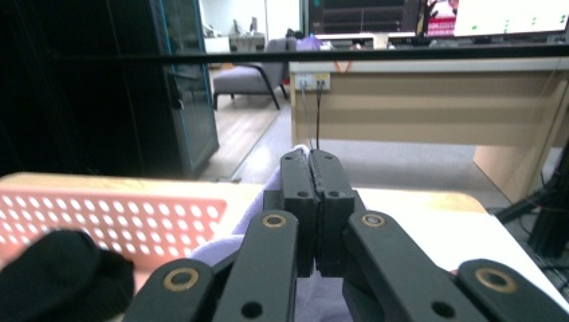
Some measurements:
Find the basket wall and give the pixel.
(x=121, y=218)
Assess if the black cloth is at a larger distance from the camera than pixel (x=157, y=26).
no
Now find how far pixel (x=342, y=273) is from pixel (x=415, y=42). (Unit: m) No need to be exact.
1.8 metres
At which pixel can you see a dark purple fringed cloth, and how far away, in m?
No dark purple fringed cloth in view, so I can't say.
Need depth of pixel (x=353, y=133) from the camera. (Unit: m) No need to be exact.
1.5 metres
